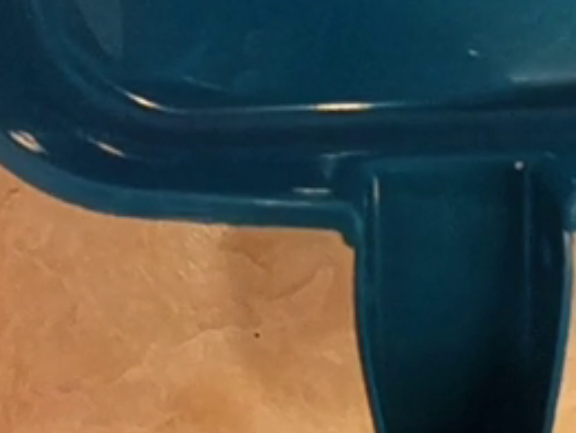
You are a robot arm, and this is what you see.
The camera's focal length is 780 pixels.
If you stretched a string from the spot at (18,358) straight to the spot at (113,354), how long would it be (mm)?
roughly 36 millimetres

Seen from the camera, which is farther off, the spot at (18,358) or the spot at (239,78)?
the spot at (18,358)

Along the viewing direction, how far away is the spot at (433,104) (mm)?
roughly 91 millimetres

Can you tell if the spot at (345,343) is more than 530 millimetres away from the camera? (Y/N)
N

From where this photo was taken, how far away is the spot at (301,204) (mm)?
roughly 75 millimetres

